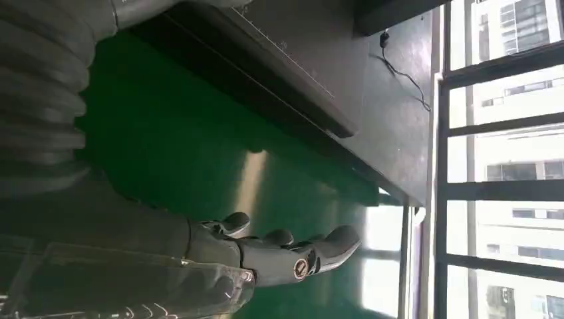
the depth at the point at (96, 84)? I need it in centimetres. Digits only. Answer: 23.7
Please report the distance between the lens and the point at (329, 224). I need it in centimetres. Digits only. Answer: 47.8
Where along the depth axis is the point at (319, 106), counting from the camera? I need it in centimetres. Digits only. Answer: 32.7
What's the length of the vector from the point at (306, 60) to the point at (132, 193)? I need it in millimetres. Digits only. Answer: 217
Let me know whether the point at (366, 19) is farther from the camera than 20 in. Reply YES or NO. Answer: NO
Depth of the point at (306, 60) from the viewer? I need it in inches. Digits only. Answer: 12.1
